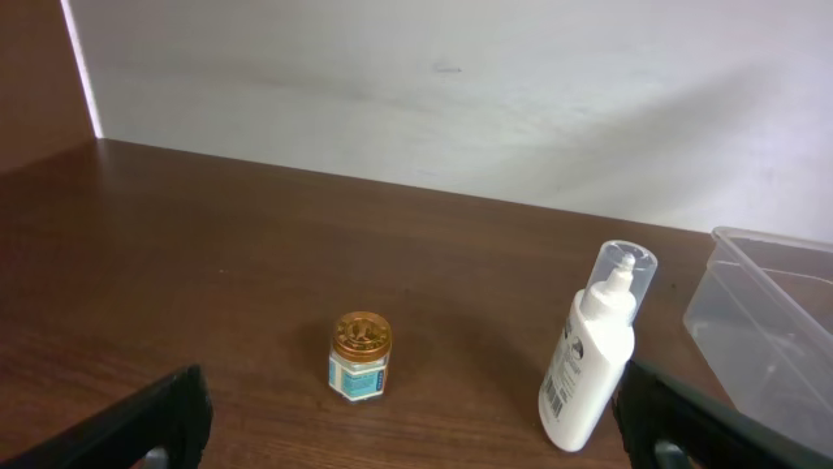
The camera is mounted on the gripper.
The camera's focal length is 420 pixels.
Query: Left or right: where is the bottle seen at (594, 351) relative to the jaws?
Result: right
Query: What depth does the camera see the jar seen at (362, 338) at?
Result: 0.276 metres
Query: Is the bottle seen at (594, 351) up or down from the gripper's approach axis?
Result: down
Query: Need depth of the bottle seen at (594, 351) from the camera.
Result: 0.231 metres
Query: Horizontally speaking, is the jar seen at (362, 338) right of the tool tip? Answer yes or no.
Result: no
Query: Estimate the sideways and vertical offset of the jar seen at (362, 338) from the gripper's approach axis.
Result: 0.036 metres left, then 0.110 metres down
